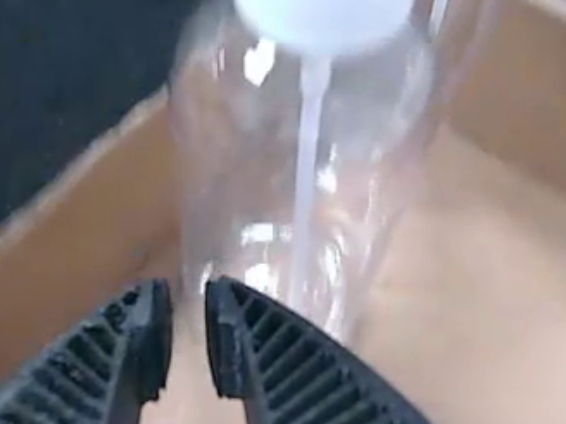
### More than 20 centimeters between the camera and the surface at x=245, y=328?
nope

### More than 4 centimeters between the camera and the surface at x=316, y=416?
yep

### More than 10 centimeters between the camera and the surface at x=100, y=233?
yep

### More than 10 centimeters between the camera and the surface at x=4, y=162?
yep

